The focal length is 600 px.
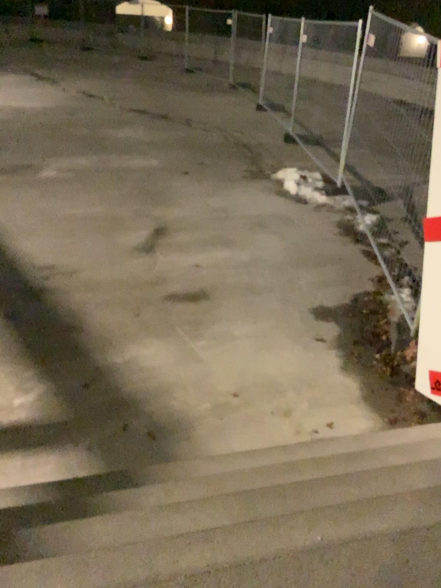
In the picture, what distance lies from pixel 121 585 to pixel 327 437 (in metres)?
1.81

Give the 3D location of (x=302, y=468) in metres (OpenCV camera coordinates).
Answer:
(0.36, 0.77, 2.67)

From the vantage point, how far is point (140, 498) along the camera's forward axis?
243 cm

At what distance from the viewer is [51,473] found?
9.35 feet

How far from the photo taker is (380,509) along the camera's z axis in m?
2.04

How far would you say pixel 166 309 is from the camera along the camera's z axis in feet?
15.0

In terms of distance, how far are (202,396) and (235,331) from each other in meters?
0.80

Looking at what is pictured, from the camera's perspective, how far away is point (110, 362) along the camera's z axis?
3.92m

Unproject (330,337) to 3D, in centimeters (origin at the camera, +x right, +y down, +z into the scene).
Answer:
(80, 32, 434)

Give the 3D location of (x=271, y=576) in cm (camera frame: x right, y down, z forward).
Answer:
(14, 76, 163)

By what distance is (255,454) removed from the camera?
3.01m

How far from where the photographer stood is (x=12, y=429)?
130 inches

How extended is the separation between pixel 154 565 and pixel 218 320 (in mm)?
2765

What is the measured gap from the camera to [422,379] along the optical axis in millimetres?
3650

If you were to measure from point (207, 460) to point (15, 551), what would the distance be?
1162 mm

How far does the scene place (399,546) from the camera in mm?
1738

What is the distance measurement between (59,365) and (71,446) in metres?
0.80
